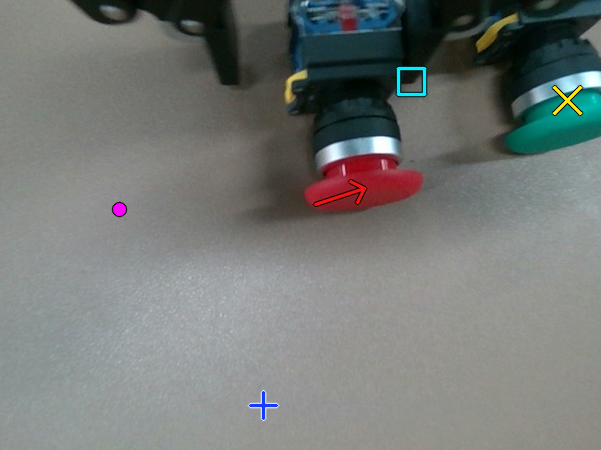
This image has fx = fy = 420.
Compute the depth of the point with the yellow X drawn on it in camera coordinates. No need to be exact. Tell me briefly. Its depth is about 142 mm.
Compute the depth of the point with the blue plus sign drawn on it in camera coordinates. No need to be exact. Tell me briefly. The point with the blue plus sign drawn on it sits about 147 mm away.
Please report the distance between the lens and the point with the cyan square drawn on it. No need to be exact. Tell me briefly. The point with the cyan square drawn on it sits about 154 mm away.
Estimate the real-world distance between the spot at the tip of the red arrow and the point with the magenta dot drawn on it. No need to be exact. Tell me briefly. Around 88 mm, point to point.
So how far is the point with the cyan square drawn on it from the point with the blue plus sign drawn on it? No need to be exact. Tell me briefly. 129 mm
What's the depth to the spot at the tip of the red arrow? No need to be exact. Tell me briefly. Estimated at 134 mm.
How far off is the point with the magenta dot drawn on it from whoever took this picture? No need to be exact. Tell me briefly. 149 mm.
